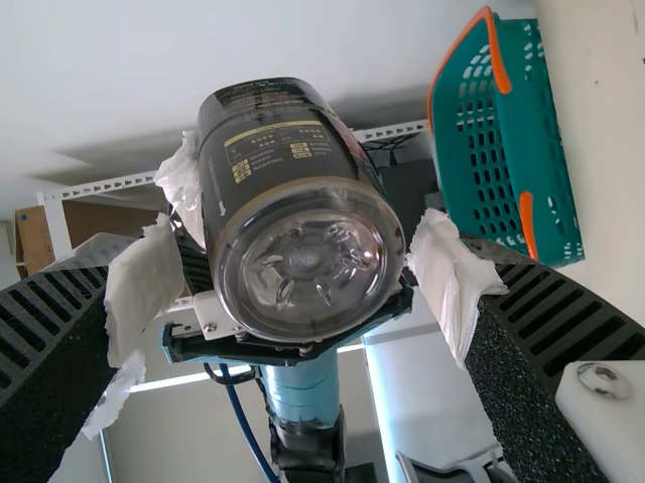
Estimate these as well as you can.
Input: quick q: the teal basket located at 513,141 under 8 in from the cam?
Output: No
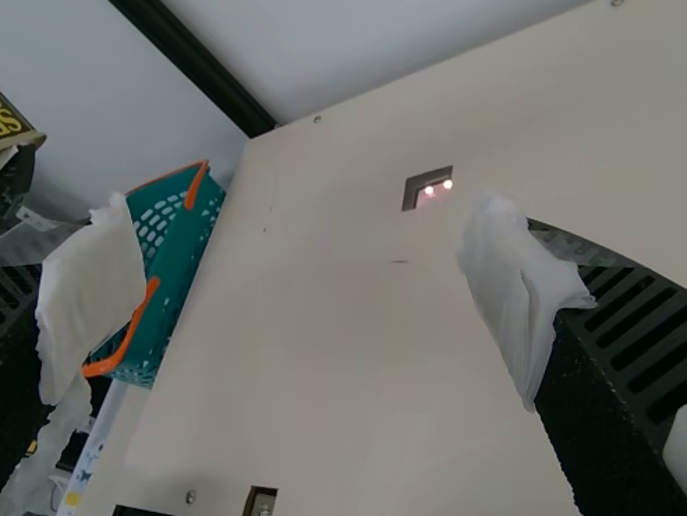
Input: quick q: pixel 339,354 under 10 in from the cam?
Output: No
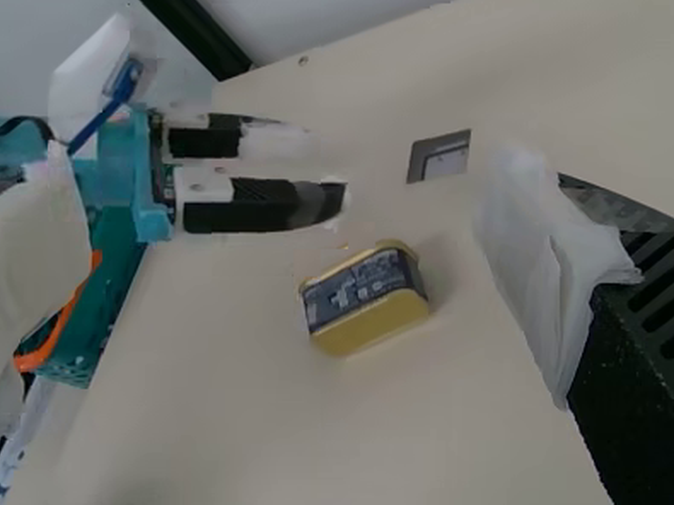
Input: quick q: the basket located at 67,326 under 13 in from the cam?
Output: No
